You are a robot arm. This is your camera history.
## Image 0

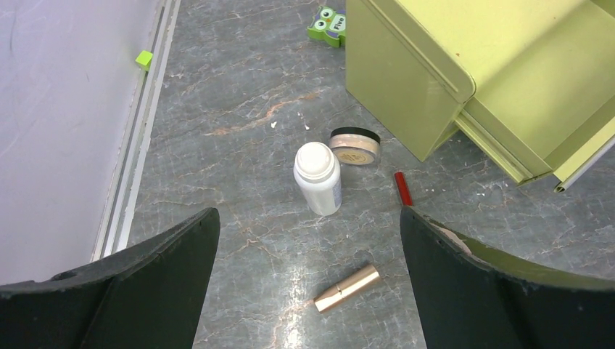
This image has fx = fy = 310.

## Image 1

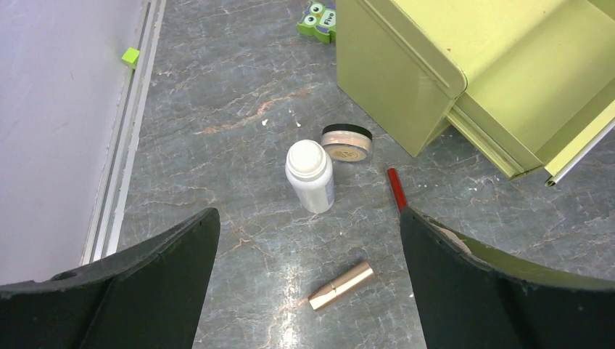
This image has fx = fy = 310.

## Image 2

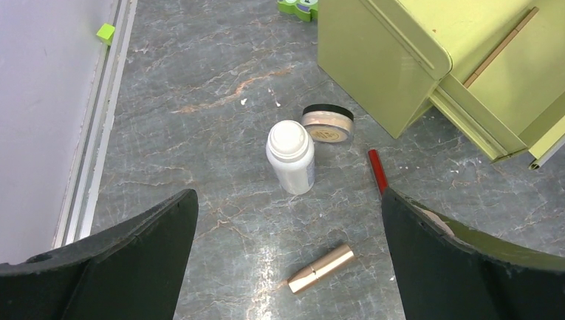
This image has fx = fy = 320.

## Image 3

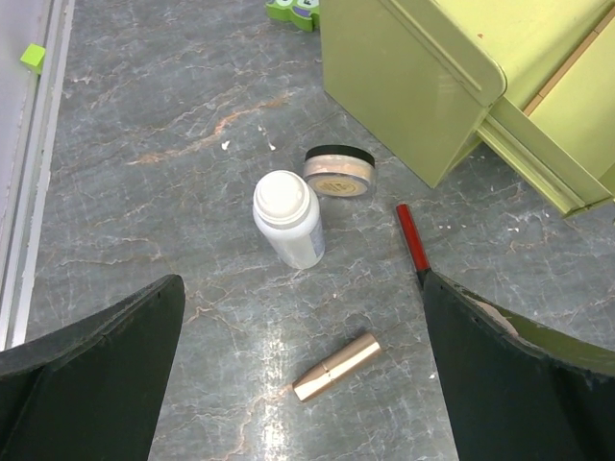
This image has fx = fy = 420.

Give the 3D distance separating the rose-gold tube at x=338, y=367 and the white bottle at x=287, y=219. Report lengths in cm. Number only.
15.8
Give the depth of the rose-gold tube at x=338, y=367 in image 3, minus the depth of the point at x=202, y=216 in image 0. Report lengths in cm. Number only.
21.4
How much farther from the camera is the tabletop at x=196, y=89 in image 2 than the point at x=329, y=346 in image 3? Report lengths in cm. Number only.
8.7
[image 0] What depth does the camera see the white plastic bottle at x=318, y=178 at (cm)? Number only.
26.6
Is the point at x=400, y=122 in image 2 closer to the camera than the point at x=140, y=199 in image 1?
Yep
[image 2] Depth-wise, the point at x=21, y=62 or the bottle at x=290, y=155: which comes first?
bottle at x=290, y=155
